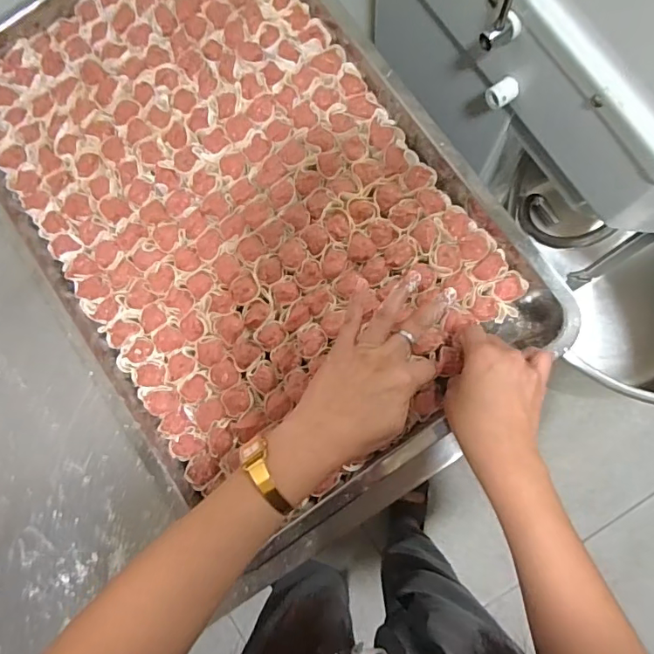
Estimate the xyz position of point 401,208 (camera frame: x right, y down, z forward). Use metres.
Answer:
(0.068, -0.109, 0.471)

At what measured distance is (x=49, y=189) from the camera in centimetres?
50.3

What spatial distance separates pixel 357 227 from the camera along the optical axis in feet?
1.556

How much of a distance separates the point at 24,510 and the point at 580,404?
3.788ft

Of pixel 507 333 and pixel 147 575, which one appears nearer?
pixel 147 575

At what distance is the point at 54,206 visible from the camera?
50.0 centimetres

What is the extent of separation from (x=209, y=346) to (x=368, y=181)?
0.710 feet

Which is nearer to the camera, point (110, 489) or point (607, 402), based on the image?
point (110, 489)

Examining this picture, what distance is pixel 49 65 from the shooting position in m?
0.524

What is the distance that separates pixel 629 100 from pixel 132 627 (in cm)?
52.6

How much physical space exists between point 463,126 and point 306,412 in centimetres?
49.8

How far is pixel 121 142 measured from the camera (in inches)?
20.03

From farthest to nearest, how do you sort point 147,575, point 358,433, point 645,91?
point 645,91 > point 358,433 > point 147,575

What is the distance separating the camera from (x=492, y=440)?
0.347m

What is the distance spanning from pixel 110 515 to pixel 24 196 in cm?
32.9

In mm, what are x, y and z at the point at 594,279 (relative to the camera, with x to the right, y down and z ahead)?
(499, -85, 940)

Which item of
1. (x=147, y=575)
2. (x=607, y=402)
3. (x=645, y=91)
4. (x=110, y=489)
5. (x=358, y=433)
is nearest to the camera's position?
(x=147, y=575)

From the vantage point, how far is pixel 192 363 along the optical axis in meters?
0.466

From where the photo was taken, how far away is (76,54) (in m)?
0.525

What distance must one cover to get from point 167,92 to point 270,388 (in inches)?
12.35

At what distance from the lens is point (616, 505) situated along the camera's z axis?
1.162 m

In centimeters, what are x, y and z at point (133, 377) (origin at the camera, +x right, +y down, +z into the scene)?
(-18.4, 4.9, 47.1)

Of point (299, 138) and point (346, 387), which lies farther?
point (299, 138)
